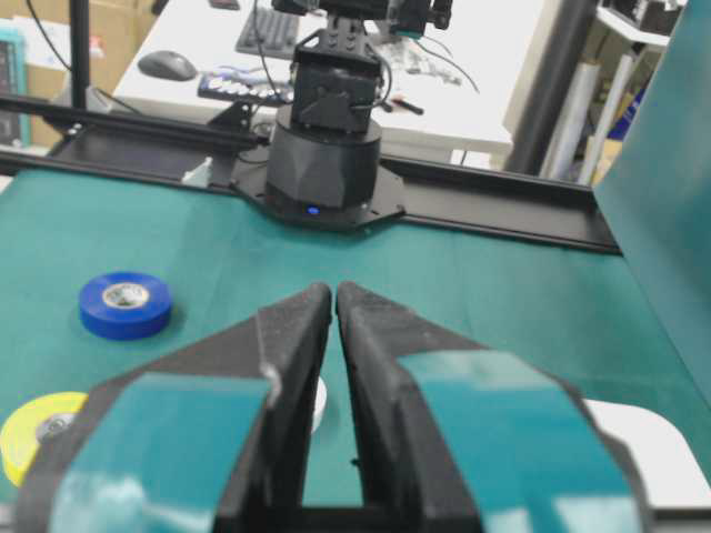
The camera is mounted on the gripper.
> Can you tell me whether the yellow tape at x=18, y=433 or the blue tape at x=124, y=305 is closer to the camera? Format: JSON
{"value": "yellow tape"}
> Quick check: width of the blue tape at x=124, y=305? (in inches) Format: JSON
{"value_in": 2.8}
